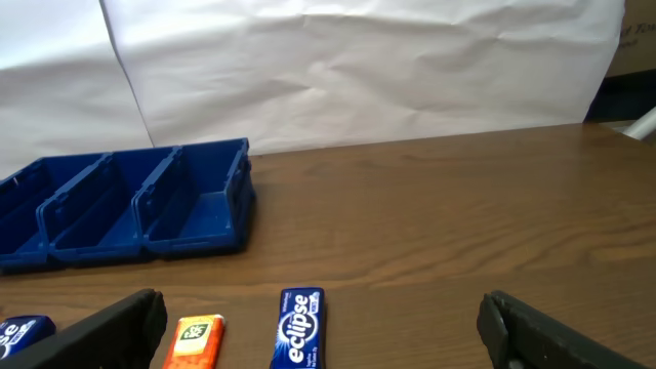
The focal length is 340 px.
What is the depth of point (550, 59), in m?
0.569
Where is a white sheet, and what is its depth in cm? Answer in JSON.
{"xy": [294, 73], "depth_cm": 55.2}
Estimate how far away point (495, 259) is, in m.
0.344
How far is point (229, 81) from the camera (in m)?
0.551
